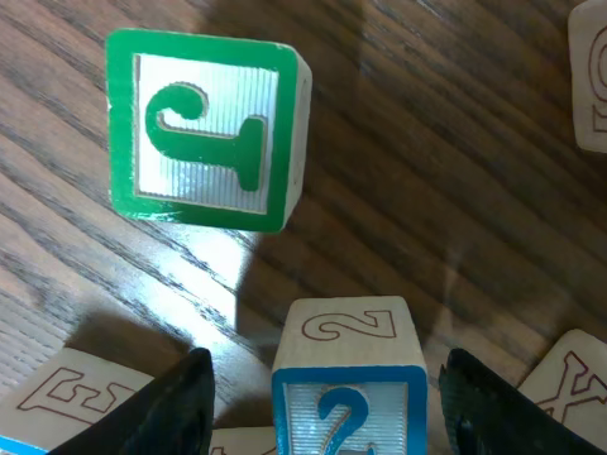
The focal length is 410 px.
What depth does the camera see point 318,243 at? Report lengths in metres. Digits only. 0.102
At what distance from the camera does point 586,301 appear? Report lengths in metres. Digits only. 0.099
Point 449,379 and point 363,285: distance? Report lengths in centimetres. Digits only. 3.0
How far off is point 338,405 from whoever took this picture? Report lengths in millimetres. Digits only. 77
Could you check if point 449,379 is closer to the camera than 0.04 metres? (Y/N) N
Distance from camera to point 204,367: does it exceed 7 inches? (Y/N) N
